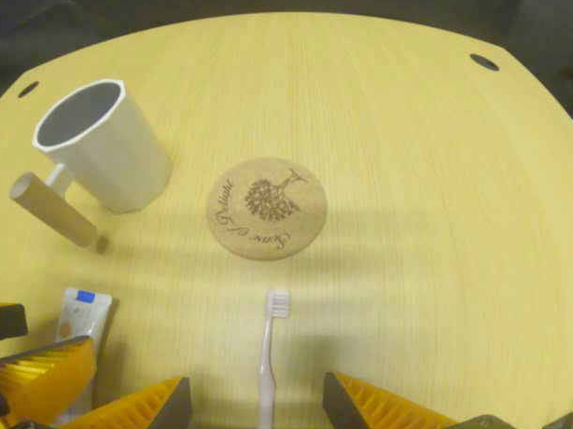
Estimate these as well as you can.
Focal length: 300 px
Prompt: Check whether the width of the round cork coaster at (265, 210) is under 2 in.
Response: No

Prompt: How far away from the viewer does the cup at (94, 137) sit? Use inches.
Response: It's roughly 5.9 in from the lens.

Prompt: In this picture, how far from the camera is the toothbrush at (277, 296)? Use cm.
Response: The toothbrush at (277, 296) sits about 19.6 cm away.

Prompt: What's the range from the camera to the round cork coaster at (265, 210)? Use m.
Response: 0.223 m from the camera.

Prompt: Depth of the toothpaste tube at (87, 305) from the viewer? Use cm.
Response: I'd say 18.6 cm.

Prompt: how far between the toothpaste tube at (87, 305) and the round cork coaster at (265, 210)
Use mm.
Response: Roughly 154 mm in a straight line.

